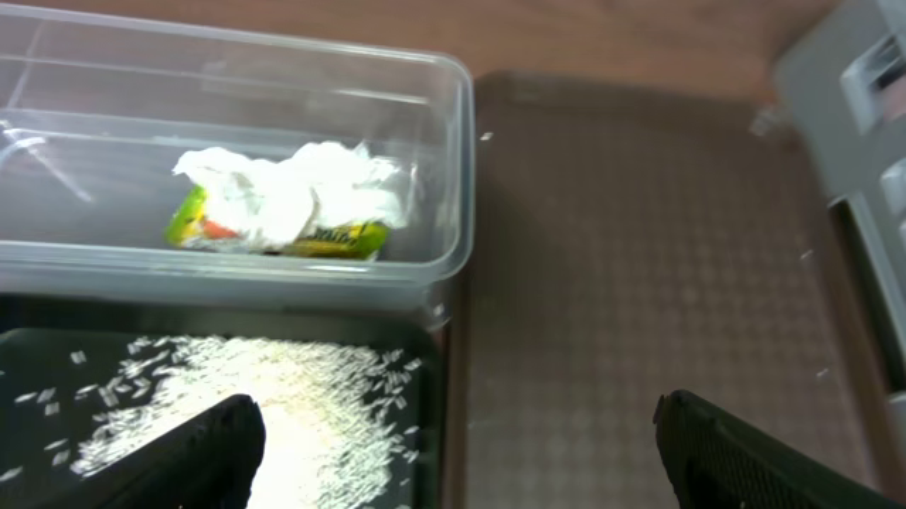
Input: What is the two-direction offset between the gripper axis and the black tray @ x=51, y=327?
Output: Move 9 inches to the left and 3 inches down.
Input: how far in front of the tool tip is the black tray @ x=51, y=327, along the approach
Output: 6 inches.
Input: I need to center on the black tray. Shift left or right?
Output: Pretty sure it's left.
